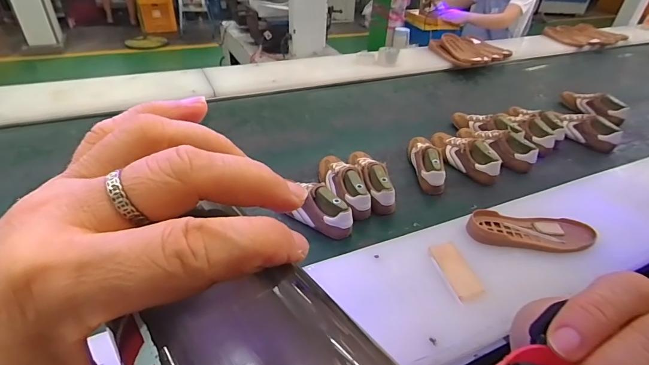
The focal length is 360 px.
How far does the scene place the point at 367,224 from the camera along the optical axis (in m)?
0.875

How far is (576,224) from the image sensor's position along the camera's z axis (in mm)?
778

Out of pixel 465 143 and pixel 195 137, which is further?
pixel 465 143

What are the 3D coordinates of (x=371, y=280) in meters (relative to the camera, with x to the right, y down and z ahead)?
(0.085, 0.179, 0.661)

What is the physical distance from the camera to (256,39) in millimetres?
1824

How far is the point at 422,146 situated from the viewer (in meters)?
1.029

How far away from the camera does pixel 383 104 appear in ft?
4.616

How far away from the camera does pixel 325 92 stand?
146.7 cm

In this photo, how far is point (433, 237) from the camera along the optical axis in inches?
30.09

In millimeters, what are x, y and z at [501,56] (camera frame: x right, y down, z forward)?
(906, -645, 1862)

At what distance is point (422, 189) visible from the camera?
98.1 cm

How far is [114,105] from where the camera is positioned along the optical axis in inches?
45.81

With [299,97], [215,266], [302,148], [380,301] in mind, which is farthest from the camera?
[299,97]

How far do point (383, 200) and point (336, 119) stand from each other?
20.25 inches

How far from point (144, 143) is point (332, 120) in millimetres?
1195

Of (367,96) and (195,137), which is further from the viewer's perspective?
(367,96)

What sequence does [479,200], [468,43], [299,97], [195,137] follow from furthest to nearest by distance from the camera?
1. [468,43]
2. [299,97]
3. [479,200]
4. [195,137]

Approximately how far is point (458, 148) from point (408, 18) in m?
1.548

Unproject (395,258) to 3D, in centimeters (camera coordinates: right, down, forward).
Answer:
(13.9, 15.0, 71.3)

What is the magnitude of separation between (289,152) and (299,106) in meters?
0.306

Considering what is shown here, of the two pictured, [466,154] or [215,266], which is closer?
[215,266]

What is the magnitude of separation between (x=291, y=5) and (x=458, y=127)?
908 millimetres

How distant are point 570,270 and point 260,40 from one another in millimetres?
1630
